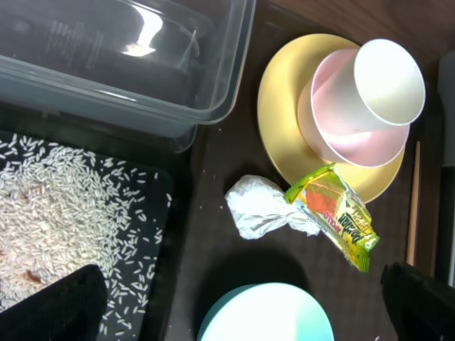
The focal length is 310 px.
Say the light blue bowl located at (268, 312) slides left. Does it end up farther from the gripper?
No
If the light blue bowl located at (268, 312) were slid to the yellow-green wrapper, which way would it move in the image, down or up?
Up
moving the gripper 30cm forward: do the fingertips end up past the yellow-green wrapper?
Yes
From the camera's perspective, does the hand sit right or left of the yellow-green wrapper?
Left
